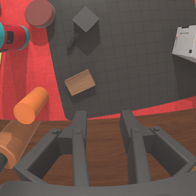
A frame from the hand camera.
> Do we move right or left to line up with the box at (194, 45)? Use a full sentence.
Relative to the end effector, the box at (194, 45) falls on the right.
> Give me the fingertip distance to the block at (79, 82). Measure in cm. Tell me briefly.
The block at (79, 82) lies roughly 14.1 centimeters from the fingertips.
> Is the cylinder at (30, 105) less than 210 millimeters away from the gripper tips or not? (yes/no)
Yes
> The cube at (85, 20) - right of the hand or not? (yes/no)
No
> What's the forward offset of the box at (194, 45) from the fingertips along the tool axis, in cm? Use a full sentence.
In the pointing direction, the distance still to close between the jaws and the box at (194, 45) is 10.1 centimeters.
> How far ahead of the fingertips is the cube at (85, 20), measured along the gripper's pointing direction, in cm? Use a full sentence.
Ignoring sideways offset, the cube at (85, 20) is ahead of the fingertips along the approach axis by 13.4 centimeters.
